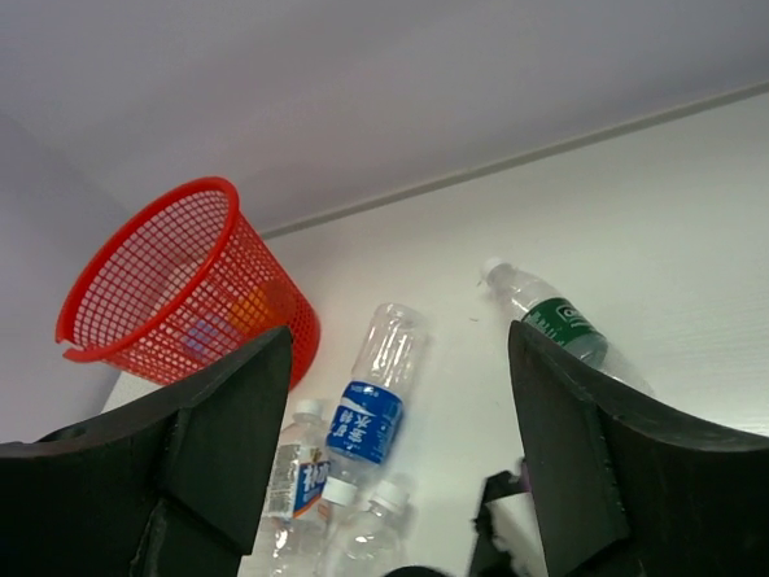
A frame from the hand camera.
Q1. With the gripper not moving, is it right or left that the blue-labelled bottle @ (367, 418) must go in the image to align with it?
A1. Right.

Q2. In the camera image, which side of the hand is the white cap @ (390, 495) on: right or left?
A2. Left.

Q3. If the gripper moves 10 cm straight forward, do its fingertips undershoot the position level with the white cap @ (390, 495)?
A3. No.

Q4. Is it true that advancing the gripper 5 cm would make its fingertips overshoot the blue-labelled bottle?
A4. No.

